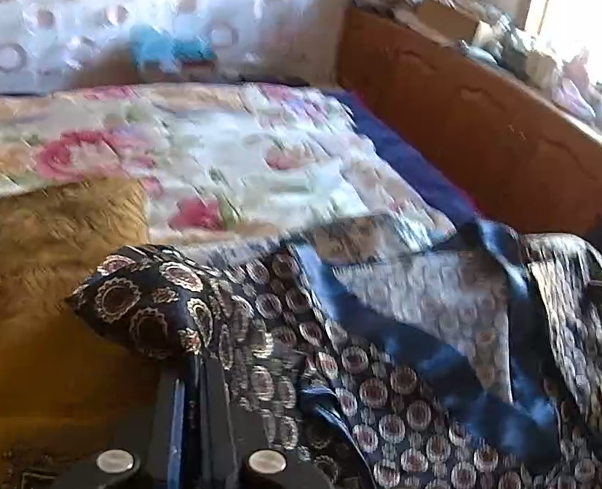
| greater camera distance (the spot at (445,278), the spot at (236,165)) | The spot at (236,165). |
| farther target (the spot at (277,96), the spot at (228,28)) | The spot at (228,28). |
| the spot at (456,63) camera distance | 5.1 feet. |
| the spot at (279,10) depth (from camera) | 6.0 feet. |
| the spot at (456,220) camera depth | 3.2 feet. |
